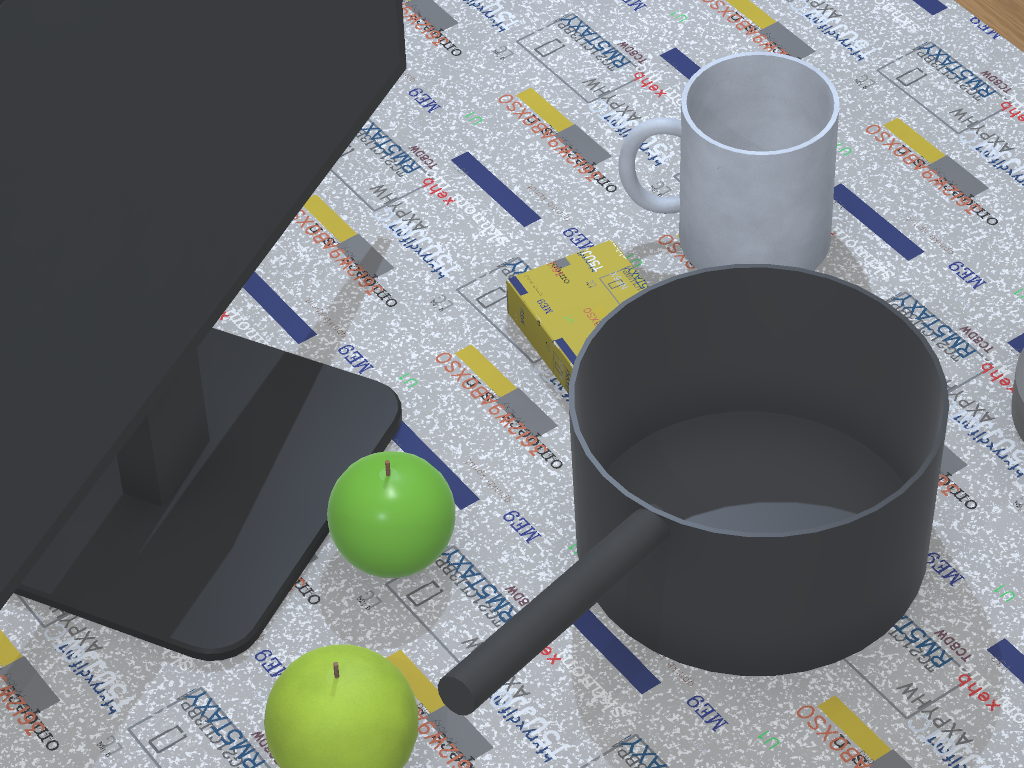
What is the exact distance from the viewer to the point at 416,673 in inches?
66.41

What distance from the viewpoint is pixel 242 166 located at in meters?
1.703

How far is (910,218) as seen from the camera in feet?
6.312

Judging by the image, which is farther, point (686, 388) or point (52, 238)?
point (686, 388)

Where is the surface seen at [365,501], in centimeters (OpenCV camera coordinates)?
(-7.8, 6.3, 169.3)

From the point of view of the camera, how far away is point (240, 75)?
5.468ft

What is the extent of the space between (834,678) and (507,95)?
50.9 centimetres

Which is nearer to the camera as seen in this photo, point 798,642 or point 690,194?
point 798,642

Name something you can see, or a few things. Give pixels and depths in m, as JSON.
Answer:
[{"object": "pot", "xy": [741, 450], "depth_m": 1.788}, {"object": "mug", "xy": [745, 185], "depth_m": 1.827}]

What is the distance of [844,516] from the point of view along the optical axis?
5.746 ft

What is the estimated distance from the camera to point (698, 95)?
1.869 metres

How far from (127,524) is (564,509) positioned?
0.797ft

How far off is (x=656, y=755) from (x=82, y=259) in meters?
0.393

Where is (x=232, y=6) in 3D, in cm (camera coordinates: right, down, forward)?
(-14.4, -19.5, 163.3)

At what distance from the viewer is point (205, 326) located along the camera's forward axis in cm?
172.1

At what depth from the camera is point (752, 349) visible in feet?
5.823

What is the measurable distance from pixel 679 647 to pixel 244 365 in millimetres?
328

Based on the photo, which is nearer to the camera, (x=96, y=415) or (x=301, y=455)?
(x=96, y=415)
